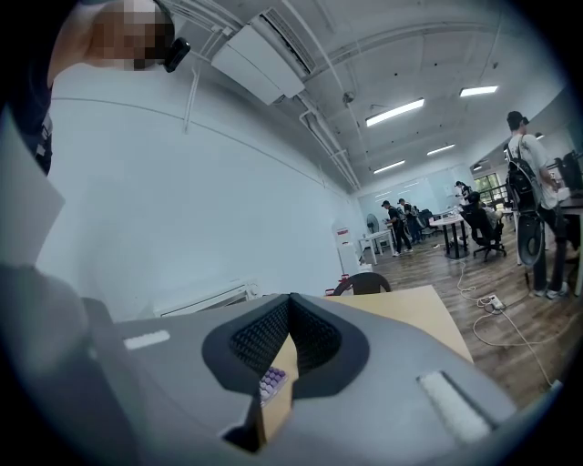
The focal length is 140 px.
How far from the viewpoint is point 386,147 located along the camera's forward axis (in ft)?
13.221

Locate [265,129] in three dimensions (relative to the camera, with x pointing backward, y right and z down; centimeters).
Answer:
(-154.5, -35.7, -130.2)

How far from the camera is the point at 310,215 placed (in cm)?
190.8

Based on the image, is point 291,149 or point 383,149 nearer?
point 291,149

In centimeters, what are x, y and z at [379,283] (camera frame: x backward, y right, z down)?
(-106.1, 76.8, 48.2)

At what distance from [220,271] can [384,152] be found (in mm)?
5926

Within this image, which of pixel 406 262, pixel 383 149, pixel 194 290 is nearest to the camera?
pixel 194 290

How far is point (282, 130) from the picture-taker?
6.530 ft

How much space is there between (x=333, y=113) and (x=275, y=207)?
2.811 m

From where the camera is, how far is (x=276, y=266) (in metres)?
1.123

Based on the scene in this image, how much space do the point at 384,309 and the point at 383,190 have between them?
208.07 inches

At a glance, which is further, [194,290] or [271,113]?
[271,113]

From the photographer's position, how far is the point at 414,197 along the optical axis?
4034mm

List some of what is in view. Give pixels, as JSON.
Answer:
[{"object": "calculator", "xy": [270, 382]}]

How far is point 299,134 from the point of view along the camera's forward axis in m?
2.631

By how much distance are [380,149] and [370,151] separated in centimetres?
38.3

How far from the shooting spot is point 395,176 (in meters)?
4.284

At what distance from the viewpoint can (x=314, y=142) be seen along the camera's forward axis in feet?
10.234
